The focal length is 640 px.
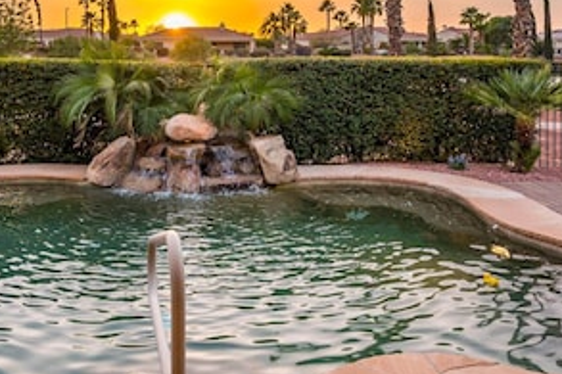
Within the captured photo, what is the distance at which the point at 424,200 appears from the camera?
8996 mm

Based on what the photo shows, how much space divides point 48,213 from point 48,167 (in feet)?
9.20

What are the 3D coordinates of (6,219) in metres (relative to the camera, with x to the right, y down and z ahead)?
(-3.24, 0.39, 7.28)

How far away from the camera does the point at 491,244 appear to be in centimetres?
675

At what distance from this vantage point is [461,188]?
8.85 m

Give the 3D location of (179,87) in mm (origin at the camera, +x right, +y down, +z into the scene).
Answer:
(-1774, -1732, 10819)

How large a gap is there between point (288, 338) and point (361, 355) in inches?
19.5

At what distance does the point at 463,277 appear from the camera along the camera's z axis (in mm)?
5765

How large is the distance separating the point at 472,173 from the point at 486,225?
3385 mm

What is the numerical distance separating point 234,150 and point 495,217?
4307 mm

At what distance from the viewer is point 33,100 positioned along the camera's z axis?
34.7 ft

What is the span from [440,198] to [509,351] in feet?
15.5

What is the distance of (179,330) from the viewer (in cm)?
220

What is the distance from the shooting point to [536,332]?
4.63 m

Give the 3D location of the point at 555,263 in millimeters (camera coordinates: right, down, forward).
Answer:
(2381, 646, 6077)

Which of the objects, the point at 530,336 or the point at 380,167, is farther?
the point at 380,167

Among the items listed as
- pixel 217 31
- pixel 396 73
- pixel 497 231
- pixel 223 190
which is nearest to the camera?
pixel 497 231

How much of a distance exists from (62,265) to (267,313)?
6.78 ft

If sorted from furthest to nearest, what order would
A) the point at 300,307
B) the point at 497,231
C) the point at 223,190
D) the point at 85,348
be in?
the point at 223,190 > the point at 497,231 > the point at 300,307 > the point at 85,348

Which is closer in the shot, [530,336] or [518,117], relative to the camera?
[530,336]

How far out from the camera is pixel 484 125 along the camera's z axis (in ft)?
38.4

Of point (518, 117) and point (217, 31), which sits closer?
point (518, 117)

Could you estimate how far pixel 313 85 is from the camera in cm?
1120
